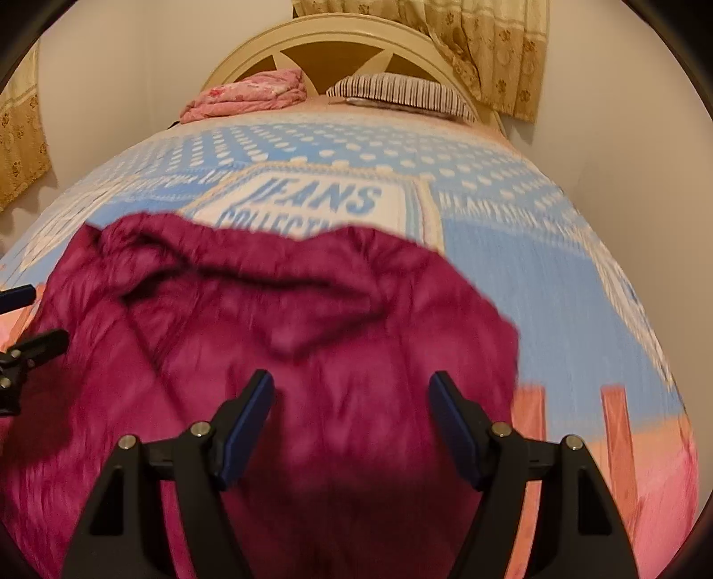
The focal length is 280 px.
Compute the norm of the vector from the surface at <485, 177> to the garment @ <276, 338>. 0.476m
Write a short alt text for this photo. Black gripper fingers in front of a dark pink cloth on a bed with a blue patterned cover.
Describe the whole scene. A bed with a blue, white-dotted cover printed with lettering stands in a room with pale walls and yellowish patterned curtains. A rumpled dark pink cloth takes up much of the near end, with black gripper fingers in front of it. At the far end, a folded pink item and a striped pillow rest near a curved headboard.
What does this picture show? It shows a bedroom seen from a gripper's camera, with a crumpled magenta cloth at the near end of a bed that has a blue printed cover.
I want to know how far the garment @ <276, 338> is from the camera. 0.149m
